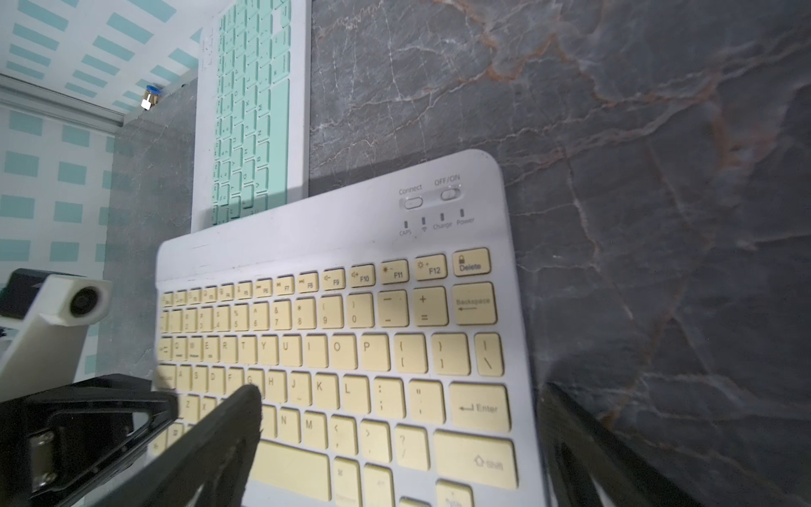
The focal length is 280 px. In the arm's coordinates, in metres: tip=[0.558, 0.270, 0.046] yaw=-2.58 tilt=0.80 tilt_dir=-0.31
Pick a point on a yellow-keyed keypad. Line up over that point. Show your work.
Yellow-keyed keypad: at (333, 350)
Spot straight below the gripper: (427, 391)
Error right in the image ≈ -0.048 m
Error up in the image ≈ 0.009 m
Image right, in the arm's axes = (cos(yaw), sin(yaw)) = (cos(-2.58), sin(-2.58)) = (-0.846, -0.533)
Image up, in the arm's axes = (-sin(yaw), cos(yaw)) = (0.533, -0.846)
Move = error right · image right + error up · image up = -0.048 · (-0.846, -0.533) + 0.009 · (0.533, -0.846) = (0.045, 0.018) m
Goal = tip + move = (0.558, 0.270) + (0.045, 0.018) = (0.603, 0.288) m
Distance to move = √(0.045² + 0.018²) = 0.048 m
Lined up before moving (within 0.02 m)? 0.048 ≥ 0.02, so no
